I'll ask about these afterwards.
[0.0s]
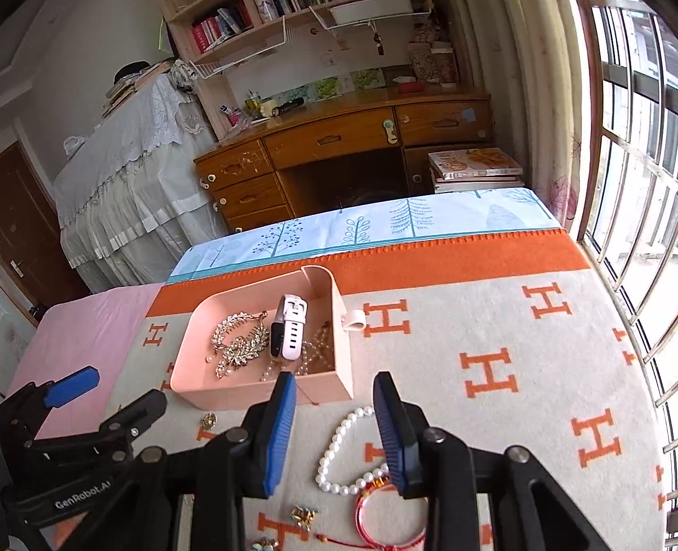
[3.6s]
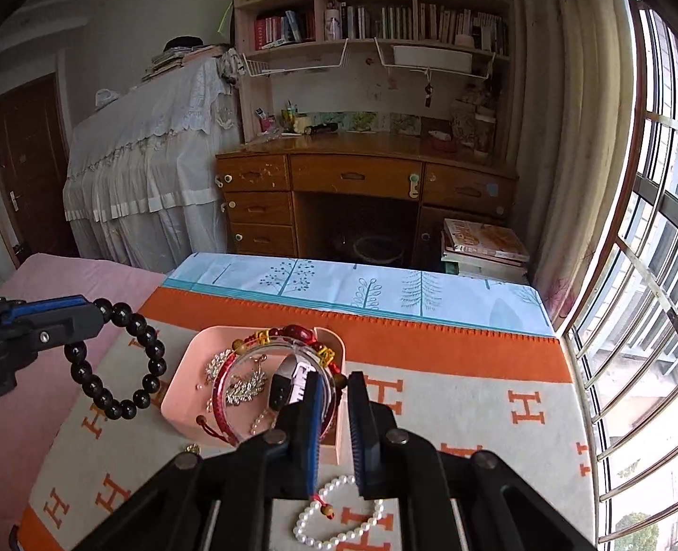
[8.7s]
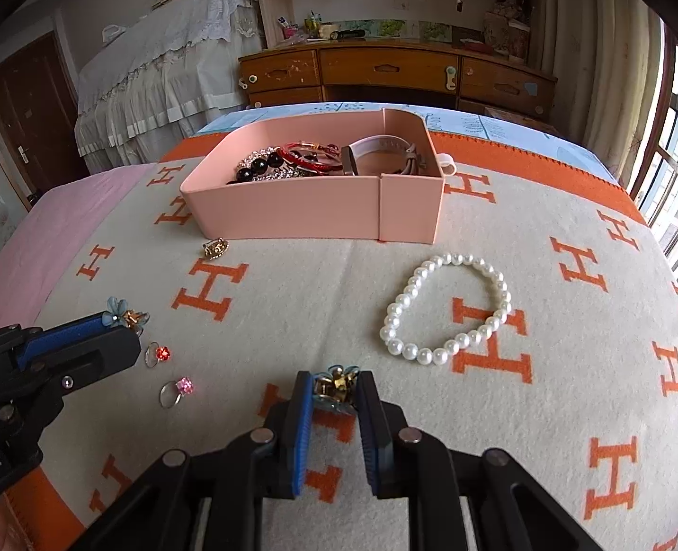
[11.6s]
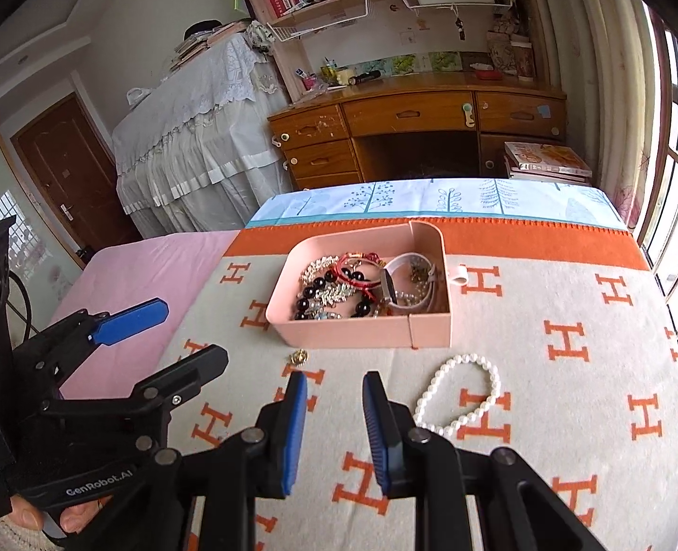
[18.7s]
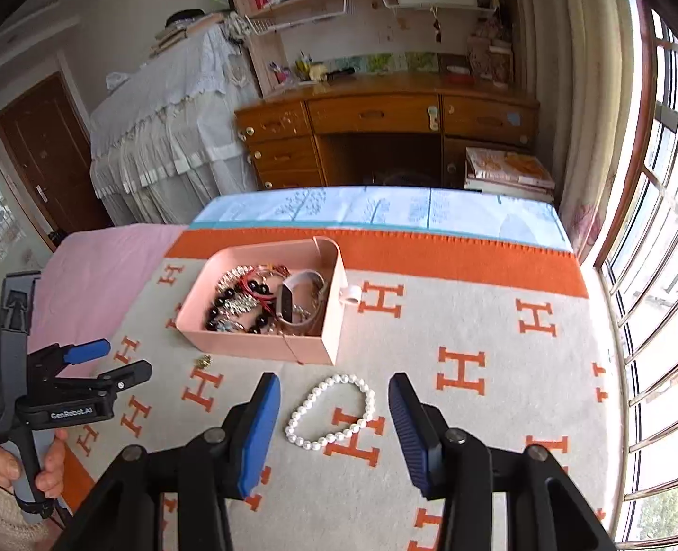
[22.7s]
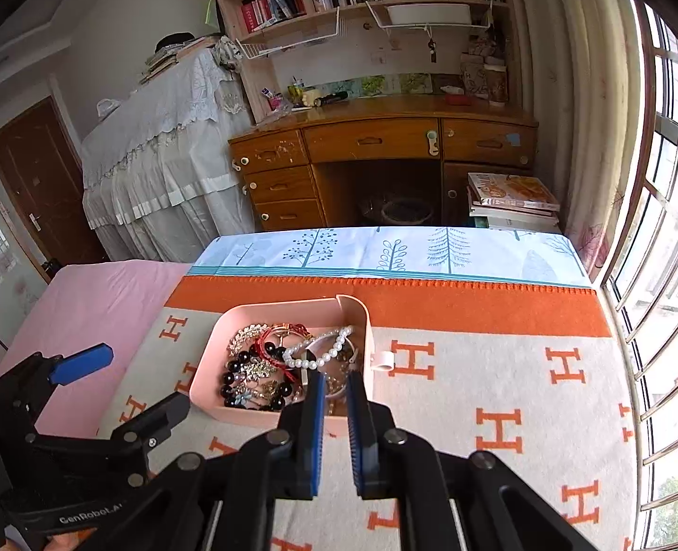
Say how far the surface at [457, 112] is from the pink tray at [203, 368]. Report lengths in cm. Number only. 95.4
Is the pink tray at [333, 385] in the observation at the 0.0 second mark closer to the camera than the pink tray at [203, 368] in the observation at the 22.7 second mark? yes
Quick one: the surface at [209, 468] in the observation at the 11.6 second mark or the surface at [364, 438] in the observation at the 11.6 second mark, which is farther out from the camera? surface at [364, 438] in the observation at the 11.6 second mark
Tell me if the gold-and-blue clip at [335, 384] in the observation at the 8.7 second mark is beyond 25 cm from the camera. no
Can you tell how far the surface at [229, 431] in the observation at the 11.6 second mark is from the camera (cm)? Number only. 24.2
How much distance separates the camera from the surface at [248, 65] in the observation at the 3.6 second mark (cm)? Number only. 100.5
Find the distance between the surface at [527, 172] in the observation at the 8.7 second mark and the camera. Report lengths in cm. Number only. 24.0
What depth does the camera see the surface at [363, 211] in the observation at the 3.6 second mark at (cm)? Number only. 139.9
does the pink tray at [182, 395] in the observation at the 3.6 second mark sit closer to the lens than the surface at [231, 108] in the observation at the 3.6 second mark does yes
